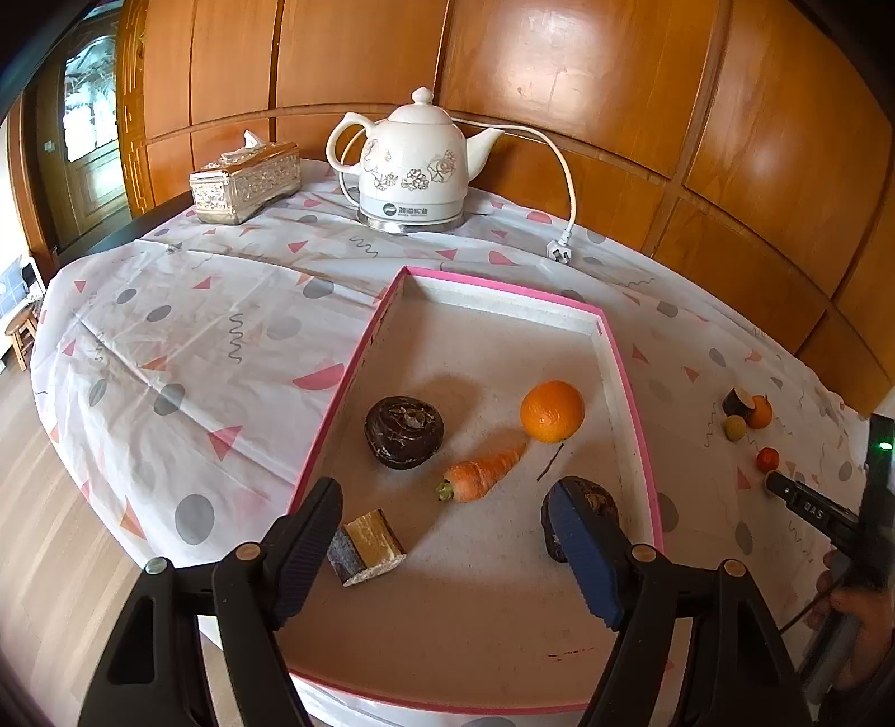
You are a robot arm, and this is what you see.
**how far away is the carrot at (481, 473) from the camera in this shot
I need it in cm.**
Approx. 17.4 cm

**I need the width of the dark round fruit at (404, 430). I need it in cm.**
Approx. 4.4 cm

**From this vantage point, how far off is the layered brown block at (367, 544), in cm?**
Approx. 13.3 cm

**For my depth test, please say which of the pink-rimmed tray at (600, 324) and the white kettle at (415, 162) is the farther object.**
The white kettle

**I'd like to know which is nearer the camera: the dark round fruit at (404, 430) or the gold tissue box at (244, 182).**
The dark round fruit

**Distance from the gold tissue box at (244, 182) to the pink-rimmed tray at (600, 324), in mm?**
Approx. 514 mm

